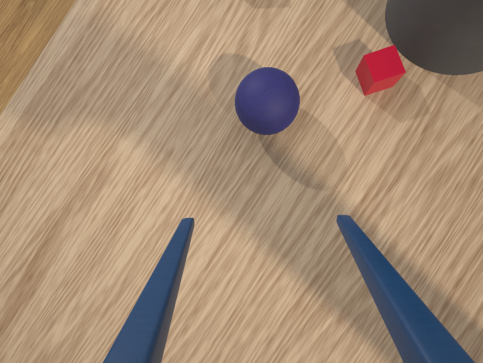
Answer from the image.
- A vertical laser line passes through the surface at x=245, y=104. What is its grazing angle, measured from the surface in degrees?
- 47 degrees
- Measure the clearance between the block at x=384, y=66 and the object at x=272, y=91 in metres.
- 0.062 meters
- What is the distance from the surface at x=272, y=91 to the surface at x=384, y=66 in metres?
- 0.102 meters
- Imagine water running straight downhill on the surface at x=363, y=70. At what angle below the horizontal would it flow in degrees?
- 90 degrees
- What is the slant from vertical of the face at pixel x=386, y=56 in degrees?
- 90 degrees
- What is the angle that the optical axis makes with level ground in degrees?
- 79 degrees
